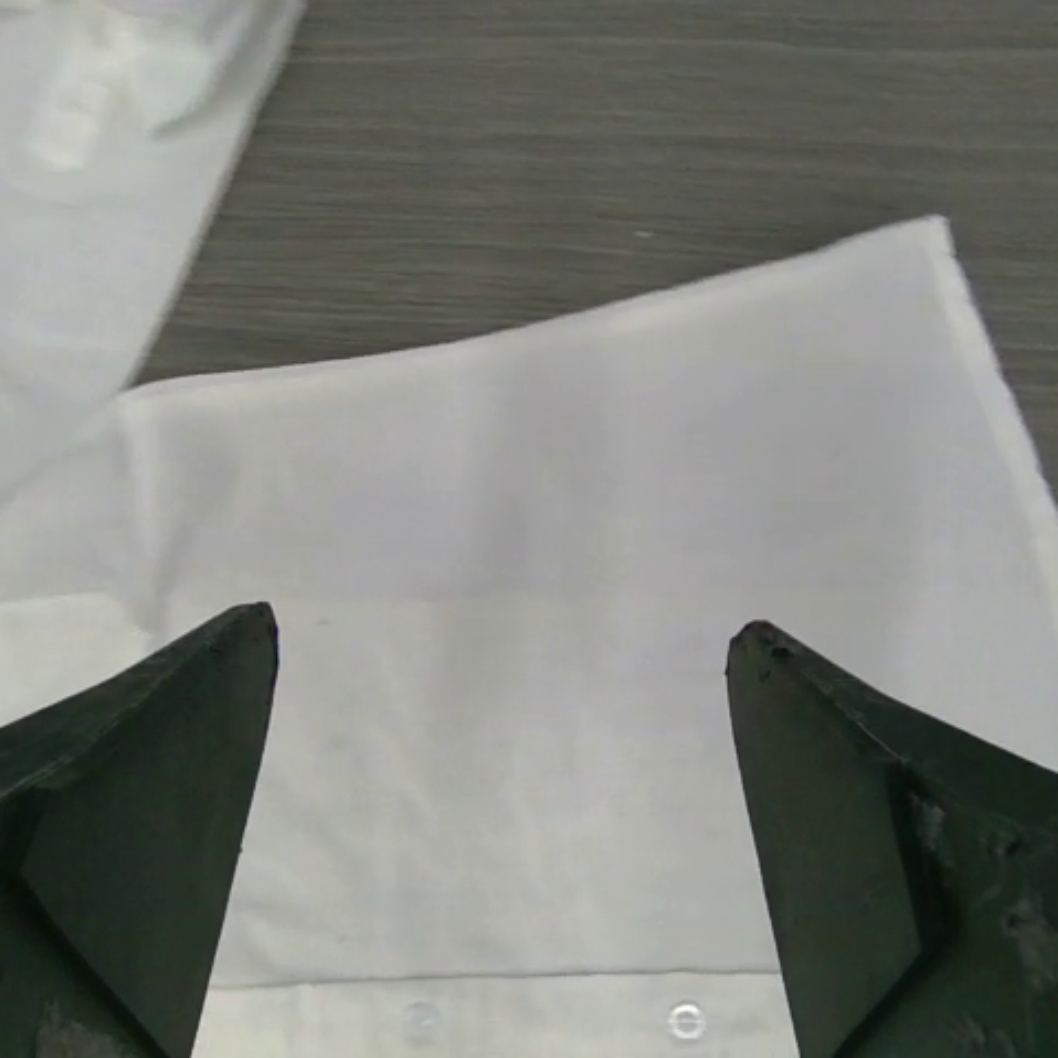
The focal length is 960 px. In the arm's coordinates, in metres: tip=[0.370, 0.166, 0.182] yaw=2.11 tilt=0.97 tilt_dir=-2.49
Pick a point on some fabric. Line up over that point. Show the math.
Fabric: at (519, 508)
Going straight down, the gripper lands at: (581, 622)
Error right in the picture ≈ -0.020 m
Error up in the picture ≈ 0.037 m
Picture right, in the arm's axes = (cos(yaw), sin(yaw)) = (cos(2.11), sin(2.11)) = (-0.513, 0.858)
Picture up, in the arm's axes = (-sin(yaw), cos(yaw)) = (-0.858, -0.513)
Move = error right * picture right + error up * picture up = -0.020 * (-0.513, 0.858) + 0.037 * (-0.858, -0.513) = (-0.021, -0.036) m
Target = tip + move = (0.370, 0.166) + (-0.021, -0.036) = (0.349, 0.130) m
Distance to move = sqrt((-0.021)^2 + (-0.036)^2) = 0.042 m
Lined up already (within 0.02 m)? 0.042 >= 0.02, so no
